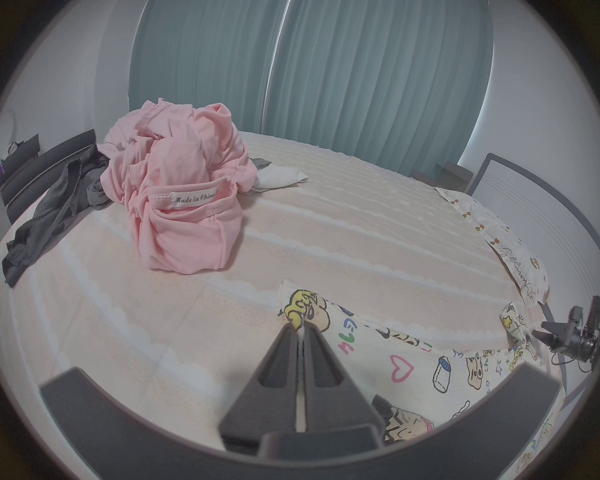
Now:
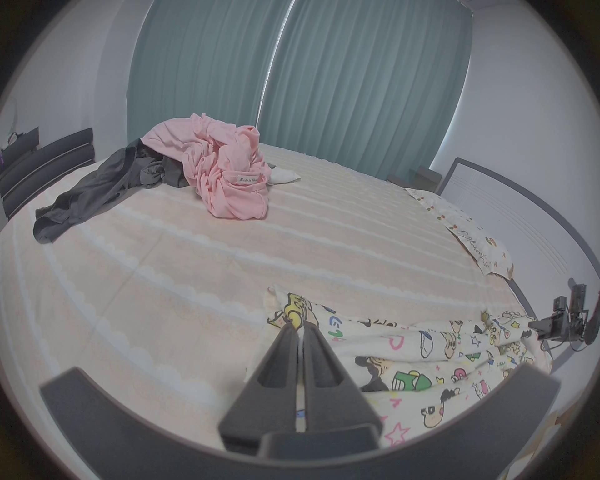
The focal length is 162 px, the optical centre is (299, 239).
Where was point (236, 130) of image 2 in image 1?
[192, 113]
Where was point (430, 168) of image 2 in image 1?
[459, 164]
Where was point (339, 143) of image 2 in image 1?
[357, 135]
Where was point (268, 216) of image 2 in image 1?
[235, 262]
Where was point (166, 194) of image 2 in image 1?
[110, 220]
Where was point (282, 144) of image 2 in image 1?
[292, 137]
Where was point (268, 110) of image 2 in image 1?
[275, 99]
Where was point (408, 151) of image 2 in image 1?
[434, 144]
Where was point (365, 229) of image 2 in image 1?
[405, 271]
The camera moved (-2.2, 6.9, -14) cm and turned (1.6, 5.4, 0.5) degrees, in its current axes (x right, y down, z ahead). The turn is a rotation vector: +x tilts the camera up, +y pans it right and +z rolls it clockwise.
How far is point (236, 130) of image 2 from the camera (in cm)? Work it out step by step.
Match in image 1: (192, 113)
Lens distortion: too large to triangulate
Estimated depth: about 28.0 cm
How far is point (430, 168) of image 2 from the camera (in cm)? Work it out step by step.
Match in image 1: (459, 164)
Lens distortion: too large to triangulate
Estimated depth: about 122.1 cm
